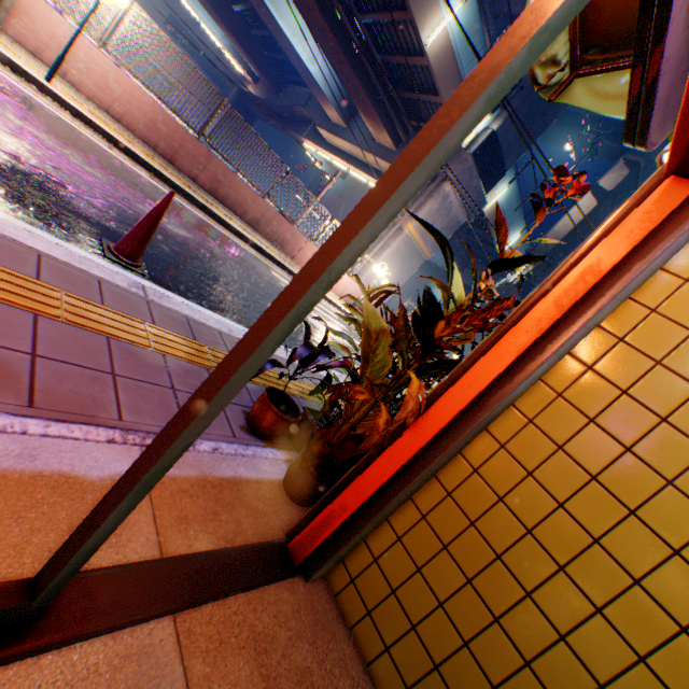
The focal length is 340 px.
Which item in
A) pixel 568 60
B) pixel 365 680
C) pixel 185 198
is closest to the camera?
pixel 365 680

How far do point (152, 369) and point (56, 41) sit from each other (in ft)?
30.7

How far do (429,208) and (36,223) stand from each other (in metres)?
17.3

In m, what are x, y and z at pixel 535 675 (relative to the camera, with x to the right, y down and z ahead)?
(0.70, 1.22, 1.27)

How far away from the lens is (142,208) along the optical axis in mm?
5297

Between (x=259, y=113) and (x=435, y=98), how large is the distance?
982 inches

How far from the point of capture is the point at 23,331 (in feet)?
5.34

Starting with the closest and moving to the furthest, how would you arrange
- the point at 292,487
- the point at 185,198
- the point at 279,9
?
1. the point at 292,487
2. the point at 185,198
3. the point at 279,9

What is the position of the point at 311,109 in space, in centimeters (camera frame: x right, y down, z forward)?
(-245, -1755, 2570)

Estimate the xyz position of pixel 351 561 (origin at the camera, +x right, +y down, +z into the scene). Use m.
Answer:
(0.04, 1.11, 1.77)

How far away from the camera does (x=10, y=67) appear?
5734 millimetres

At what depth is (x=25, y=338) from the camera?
160 centimetres

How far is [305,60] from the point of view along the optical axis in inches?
752

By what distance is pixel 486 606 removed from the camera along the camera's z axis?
1.41 m

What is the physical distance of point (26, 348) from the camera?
157 centimetres

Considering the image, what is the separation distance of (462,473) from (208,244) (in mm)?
6340

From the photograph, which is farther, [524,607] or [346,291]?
[346,291]

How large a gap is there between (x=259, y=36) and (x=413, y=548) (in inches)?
1337

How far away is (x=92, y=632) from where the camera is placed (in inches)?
38.7

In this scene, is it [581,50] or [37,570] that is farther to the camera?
[581,50]

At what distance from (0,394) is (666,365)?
2590 millimetres

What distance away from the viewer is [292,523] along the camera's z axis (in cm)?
195

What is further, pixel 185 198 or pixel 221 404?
pixel 185 198
